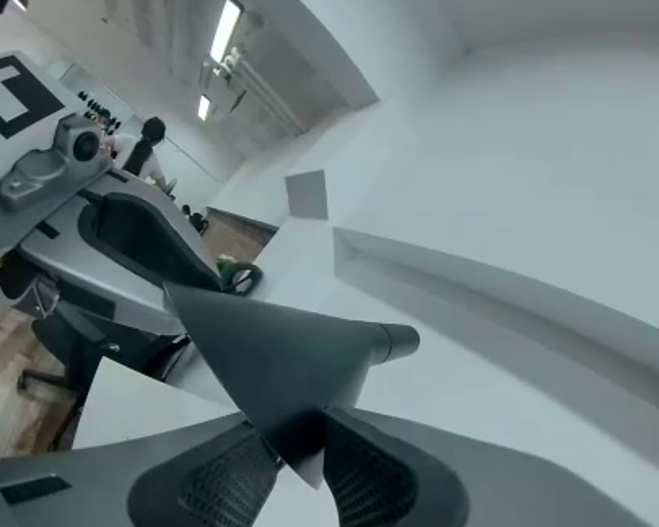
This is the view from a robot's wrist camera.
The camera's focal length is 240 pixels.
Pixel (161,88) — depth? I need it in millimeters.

Looks like 4472 mm.

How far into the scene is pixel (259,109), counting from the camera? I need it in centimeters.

Close to 351.4 cm.

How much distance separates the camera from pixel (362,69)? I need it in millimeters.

Roughly 994 mm from the viewpoint.

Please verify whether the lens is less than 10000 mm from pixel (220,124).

yes

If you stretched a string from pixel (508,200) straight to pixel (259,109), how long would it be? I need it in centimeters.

roughly 404.3 cm

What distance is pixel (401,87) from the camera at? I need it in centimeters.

Around 112.2 cm.

